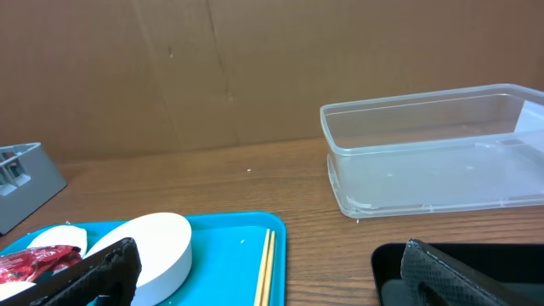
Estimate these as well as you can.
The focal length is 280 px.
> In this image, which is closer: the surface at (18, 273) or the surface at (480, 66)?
surface at (18, 273)
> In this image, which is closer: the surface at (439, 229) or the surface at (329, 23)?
surface at (439, 229)
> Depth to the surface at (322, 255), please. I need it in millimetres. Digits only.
323
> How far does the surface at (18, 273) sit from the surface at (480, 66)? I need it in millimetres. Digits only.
799
